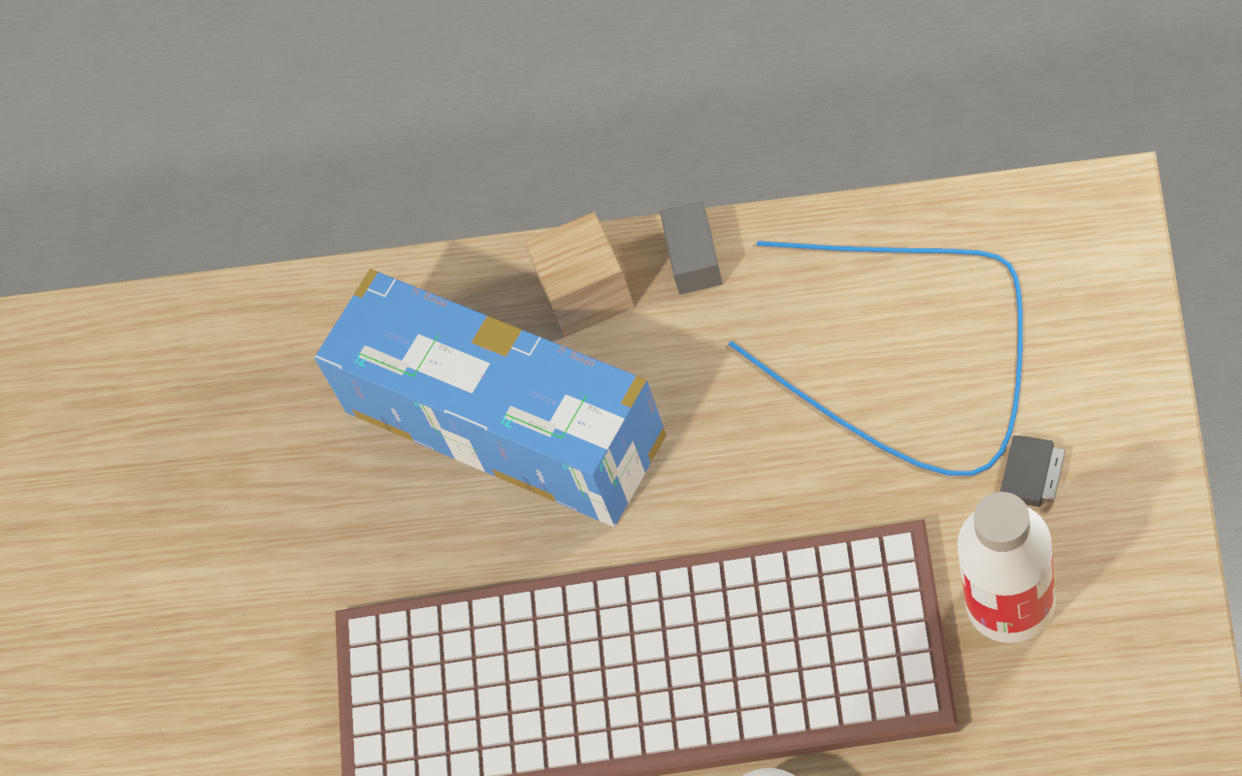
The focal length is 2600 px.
Operator: What's the camera's distance to the box at (x=493, y=396)? Roughly is fine.
Robot: 5 feet
Operator: How far into the scene is the keyboard at (x=653, y=663), counting from the camera? Roughly is fine.
Robot: 5 feet
Operator: Tell me the distance from the viewpoint to the block at (x=691, y=247). Roughly is fine.
Robot: 5 feet
Operator: Which one is farther, camera-wise: the spot at pixel (x=520, y=221) or the spot at pixel (x=394, y=749)?
Robot: The spot at pixel (x=520, y=221)
Operator: Estimate the distance from the camera to the spot at pixel (x=1123, y=241). Roughly is fine.
Robot: 5 feet
Operator: Can you see whether the spot at pixel (x=901, y=44) or the spot at pixel (x=64, y=446) is farther from the camera?
Robot: The spot at pixel (x=901, y=44)
Operator: depth of the spot at pixel (x=177, y=271)
Roughly is fine.
Robot: 9 feet
Operator: Depth reading at the spot at pixel (x=716, y=716)? Roughly is fine.
Robot: 5 feet
